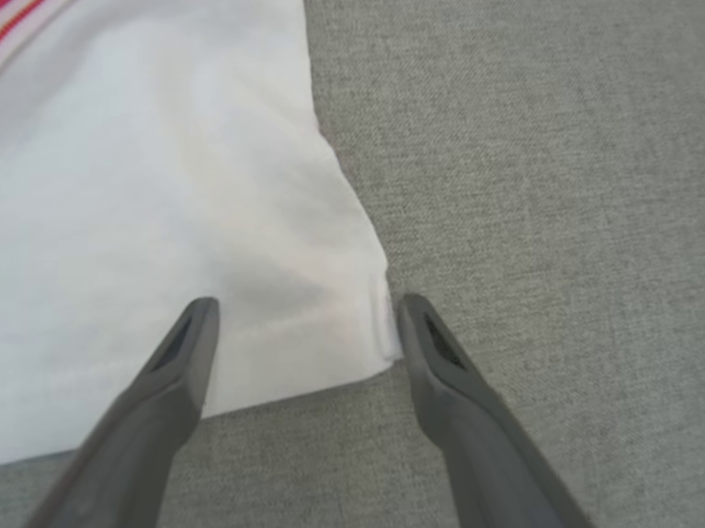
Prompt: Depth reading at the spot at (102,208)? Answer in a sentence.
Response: Its depth is about 10.5 centimetres.

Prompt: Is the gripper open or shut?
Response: The gripper is open, with its two fingers apart.

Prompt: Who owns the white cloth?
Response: I can't tell from the photo who owns the white cloth.

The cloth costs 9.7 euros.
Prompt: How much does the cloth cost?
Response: The cloth costs 9.7 euros.

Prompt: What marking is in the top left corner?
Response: There are red stripes in the top left corner.

